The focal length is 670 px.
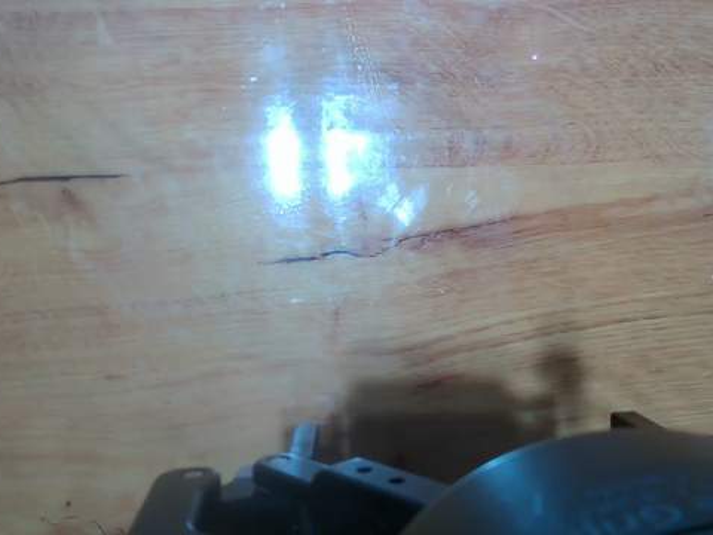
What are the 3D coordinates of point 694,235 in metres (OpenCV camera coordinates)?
(0.212, -0.020, 0.428)

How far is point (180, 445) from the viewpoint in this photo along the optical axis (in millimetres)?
426

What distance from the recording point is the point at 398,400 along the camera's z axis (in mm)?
428

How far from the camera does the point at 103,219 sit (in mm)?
422

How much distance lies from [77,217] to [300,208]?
140mm

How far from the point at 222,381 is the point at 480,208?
197 millimetres

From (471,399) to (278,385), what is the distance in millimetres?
123

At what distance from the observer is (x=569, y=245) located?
42.7 cm

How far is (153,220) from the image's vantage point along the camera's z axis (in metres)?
0.422

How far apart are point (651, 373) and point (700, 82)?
18.5 centimetres

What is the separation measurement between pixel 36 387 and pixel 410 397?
238 millimetres

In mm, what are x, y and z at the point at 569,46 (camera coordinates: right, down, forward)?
(133, -137, 423)

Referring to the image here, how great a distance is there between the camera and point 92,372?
0.424 m

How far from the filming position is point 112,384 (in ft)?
1.393

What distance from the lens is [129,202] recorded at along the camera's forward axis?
16.60 inches

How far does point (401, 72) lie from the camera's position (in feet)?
1.385

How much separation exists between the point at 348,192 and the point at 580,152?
147 mm

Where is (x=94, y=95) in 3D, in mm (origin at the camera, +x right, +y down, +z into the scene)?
(-164, -107, 420)
